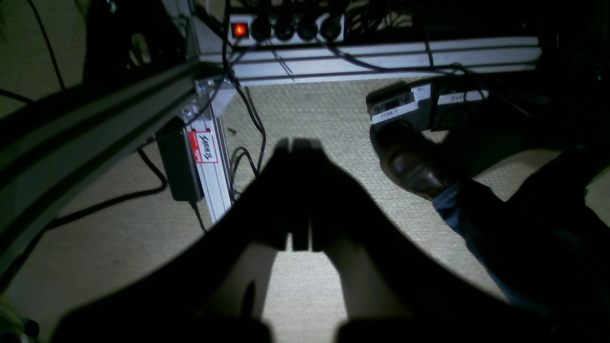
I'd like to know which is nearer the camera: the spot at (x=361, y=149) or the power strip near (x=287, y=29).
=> the power strip near (x=287, y=29)
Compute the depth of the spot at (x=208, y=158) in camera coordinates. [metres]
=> approximately 0.649 m
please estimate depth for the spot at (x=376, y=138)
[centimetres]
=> approximately 64.3 cm
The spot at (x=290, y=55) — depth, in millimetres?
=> approximately 543 mm
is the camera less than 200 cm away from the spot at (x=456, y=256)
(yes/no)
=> yes
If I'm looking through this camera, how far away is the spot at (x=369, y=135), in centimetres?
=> approximately 67.6 cm
